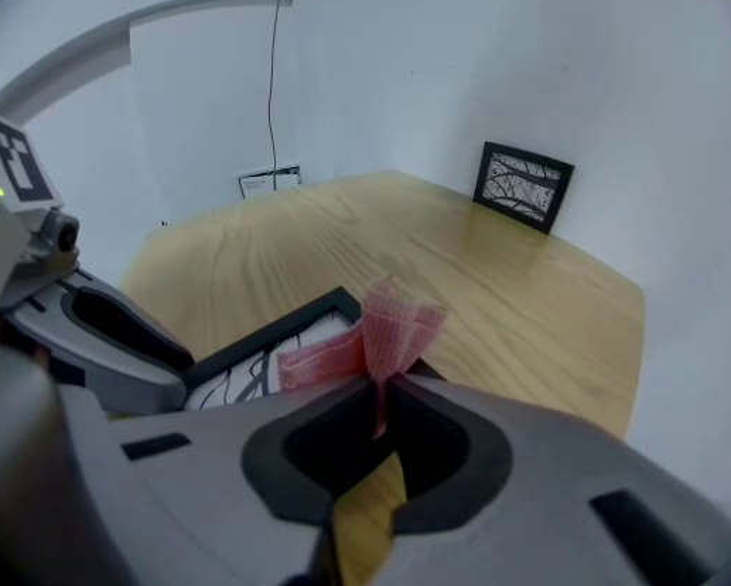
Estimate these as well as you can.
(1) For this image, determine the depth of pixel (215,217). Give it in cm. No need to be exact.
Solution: Approx. 33 cm
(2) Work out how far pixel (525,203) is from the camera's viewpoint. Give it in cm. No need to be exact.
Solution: Approx. 26 cm
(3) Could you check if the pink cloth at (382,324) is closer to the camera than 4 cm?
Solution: No
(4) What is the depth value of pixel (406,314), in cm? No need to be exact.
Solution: Approx. 10 cm
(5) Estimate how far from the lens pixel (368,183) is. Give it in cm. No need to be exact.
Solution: Approx. 42 cm
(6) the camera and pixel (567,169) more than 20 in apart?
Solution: No
